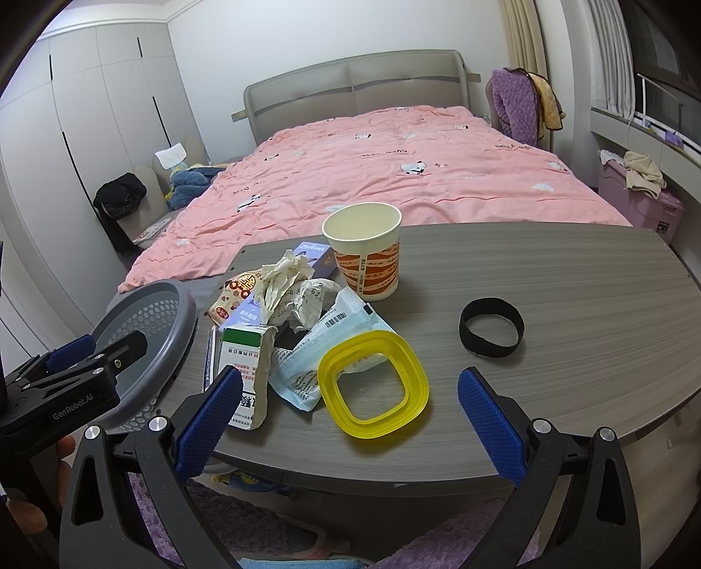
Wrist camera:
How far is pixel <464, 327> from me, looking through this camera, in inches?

It's roughly 8in from the lens.

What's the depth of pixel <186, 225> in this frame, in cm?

It's roughly 92cm from the lens.

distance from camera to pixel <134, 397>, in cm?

20cm.

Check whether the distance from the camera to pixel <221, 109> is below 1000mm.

Nope.

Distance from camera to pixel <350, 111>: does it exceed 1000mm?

Yep.

